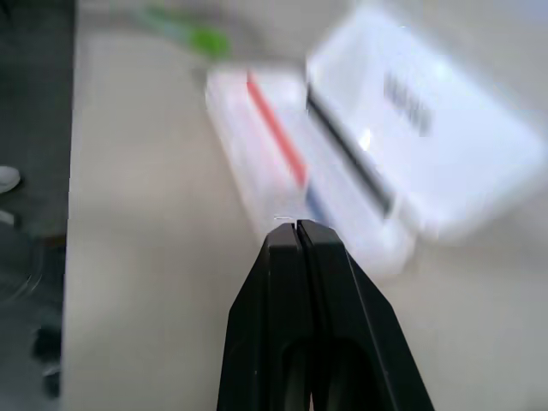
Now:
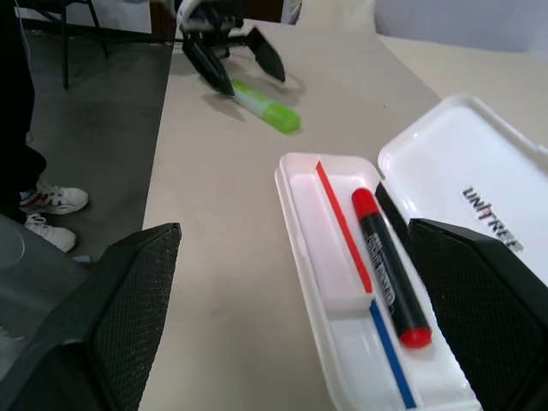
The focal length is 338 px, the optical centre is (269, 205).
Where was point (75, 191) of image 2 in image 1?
[3, 169]
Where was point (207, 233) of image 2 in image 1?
[145, 152]
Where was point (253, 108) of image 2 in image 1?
[175, 33]
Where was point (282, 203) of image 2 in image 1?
[216, 117]
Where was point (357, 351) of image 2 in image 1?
hidden
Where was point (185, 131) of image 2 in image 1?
[106, 61]
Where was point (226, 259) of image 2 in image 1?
[168, 172]
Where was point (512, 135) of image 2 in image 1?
[416, 20]
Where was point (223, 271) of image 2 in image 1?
[166, 183]
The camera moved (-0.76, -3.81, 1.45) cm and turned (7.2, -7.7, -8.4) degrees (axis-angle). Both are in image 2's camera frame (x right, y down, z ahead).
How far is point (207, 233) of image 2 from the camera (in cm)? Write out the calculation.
In image 1: (145, 152)
Lens distortion: small
Corrected for the turn = (145, 152) rotated by (-7.2, 7.7, 8.4) degrees = (201, 183)
Disparity in y = 183 - 233 = -50 px
Pixels from centre = 183 - 205 = -22 px
Depth = (focal length * move down - pixels from centre * move ahead) / disparity = (338 * (-3.81) - (-22) * 1.45) / (-50) = (-1287.78 - (-31.9)) / (-50) = -1255.88 / (-50) = 25.1 cm
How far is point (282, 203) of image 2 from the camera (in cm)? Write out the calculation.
In image 1: (216, 117)
Lens distortion: small
Corrected for the turn = (216, 117) rotated by (-7.2, 7.7, 8.4) degrees = (272, 158)
Disparity in y = 158 - 203 = -45 px
Pixels from centre = 158 - 205 = -47 px
Depth = (focal length * move down - pixels from centre * move ahead) / disparity = (338 * (-3.81) - (-47) * 1.45) / (-45) = (-1287.78 - (-68.15)) / (-45) = -1219.63 / (-45) = 27.1 cm
